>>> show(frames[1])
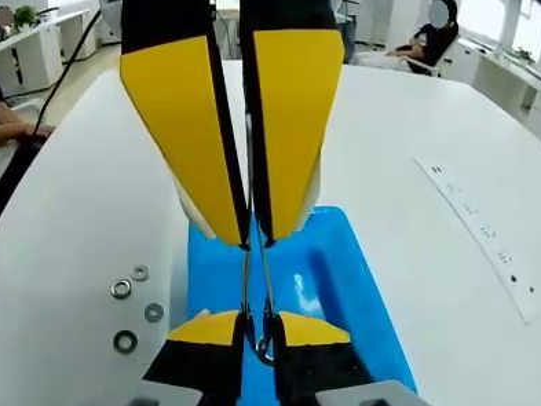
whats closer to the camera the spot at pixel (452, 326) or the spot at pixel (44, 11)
The spot at pixel (452, 326).

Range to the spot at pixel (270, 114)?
Around 6 centimeters.

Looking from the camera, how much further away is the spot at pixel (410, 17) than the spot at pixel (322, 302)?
Around 284 centimeters.

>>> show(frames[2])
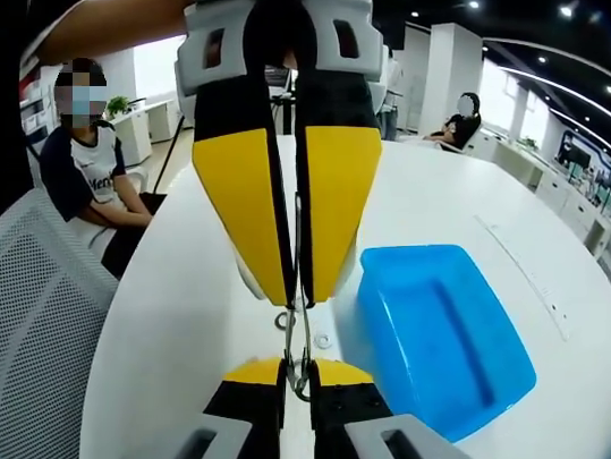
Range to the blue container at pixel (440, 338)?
Around 18 centimeters.

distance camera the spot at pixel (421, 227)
Around 33 centimeters.

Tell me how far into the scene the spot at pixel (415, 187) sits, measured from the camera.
Around 45 centimeters.

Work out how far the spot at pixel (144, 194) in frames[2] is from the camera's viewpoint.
Around 80 centimeters.

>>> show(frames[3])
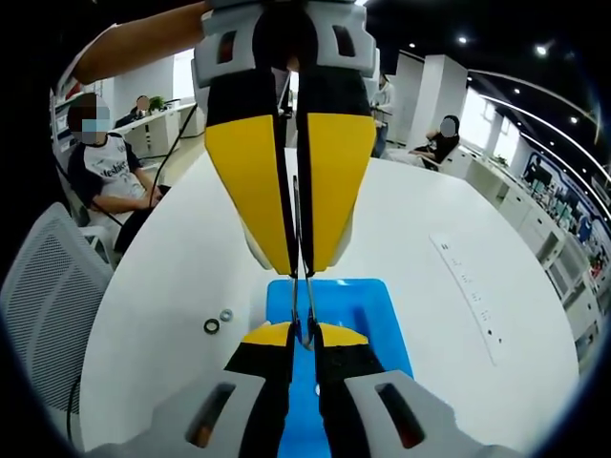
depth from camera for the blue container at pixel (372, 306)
Around 21 centimeters.

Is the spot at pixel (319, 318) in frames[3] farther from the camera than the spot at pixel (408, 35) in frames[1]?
No.

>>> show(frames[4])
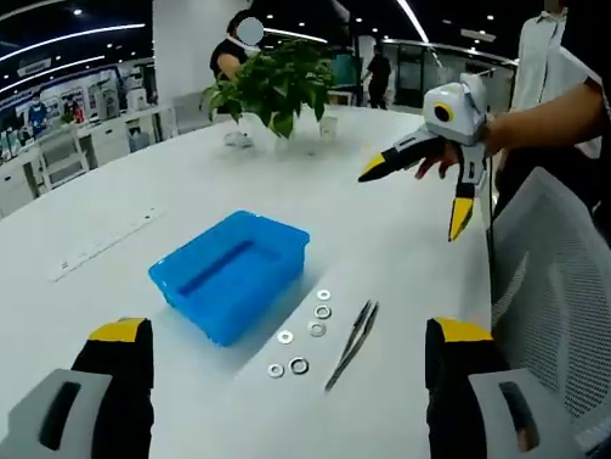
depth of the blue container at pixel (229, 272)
Around 33 centimeters.

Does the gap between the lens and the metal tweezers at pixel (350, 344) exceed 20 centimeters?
Yes.

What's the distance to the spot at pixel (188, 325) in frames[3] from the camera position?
Around 18 centimeters.

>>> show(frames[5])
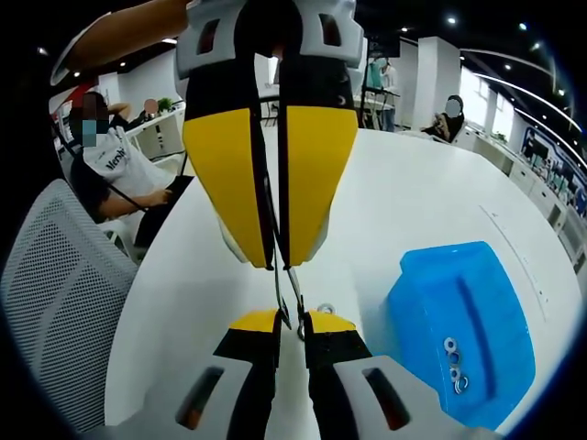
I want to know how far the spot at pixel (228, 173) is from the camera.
Around 5 centimeters.

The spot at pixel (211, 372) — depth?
Around 5 centimeters.

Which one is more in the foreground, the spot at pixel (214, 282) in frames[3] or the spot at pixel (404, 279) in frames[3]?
The spot at pixel (214, 282) in frames[3].

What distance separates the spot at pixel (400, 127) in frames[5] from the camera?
Around 356 centimeters.

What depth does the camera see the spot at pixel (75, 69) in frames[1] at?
Around 286 centimeters.

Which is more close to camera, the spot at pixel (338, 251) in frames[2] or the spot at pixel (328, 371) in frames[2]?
The spot at pixel (338, 251) in frames[2].

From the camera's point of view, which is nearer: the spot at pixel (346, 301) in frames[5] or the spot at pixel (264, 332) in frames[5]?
The spot at pixel (264, 332) in frames[5].

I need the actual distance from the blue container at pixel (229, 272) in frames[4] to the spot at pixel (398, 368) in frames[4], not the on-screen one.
Around 24 centimeters.

